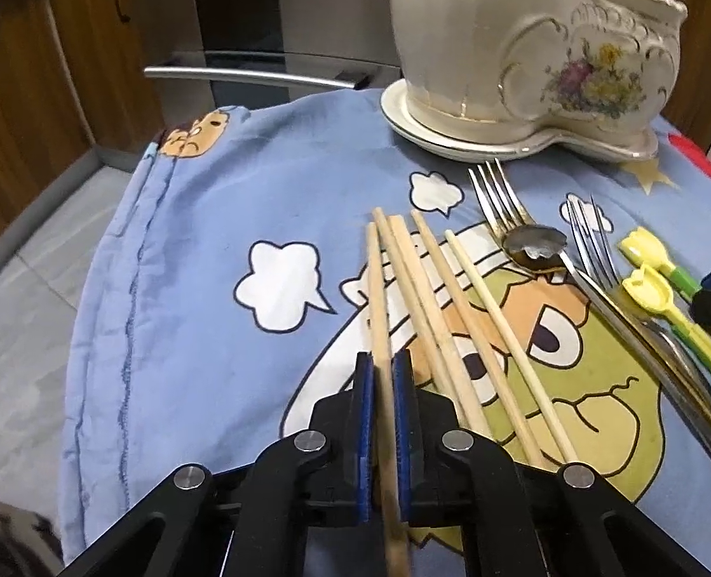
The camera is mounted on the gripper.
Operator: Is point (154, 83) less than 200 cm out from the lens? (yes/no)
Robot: yes
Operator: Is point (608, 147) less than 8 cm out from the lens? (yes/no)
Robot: no
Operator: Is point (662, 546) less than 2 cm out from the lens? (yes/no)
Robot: no
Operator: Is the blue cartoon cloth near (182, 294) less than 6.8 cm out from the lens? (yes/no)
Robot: no
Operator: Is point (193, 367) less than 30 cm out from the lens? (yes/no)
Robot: yes
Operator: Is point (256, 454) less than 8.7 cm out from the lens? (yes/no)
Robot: no
